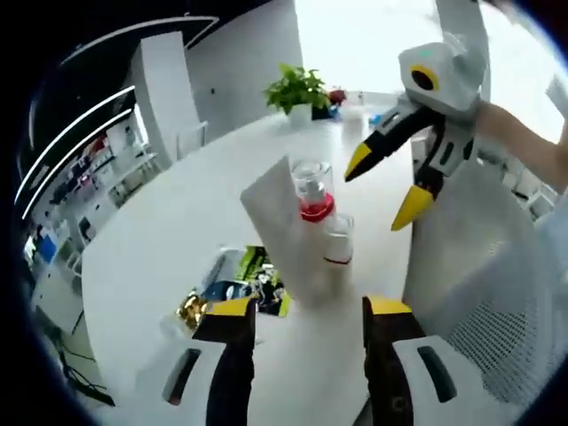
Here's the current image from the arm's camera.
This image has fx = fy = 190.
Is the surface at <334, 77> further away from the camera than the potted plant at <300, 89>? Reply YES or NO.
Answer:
YES
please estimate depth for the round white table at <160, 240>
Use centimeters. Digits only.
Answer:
38.1
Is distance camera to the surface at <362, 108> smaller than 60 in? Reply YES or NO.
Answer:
YES
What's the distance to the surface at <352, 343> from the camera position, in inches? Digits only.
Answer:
7.3
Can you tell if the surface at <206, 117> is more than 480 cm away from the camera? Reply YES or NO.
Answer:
NO
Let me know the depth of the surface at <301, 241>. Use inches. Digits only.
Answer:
6.7
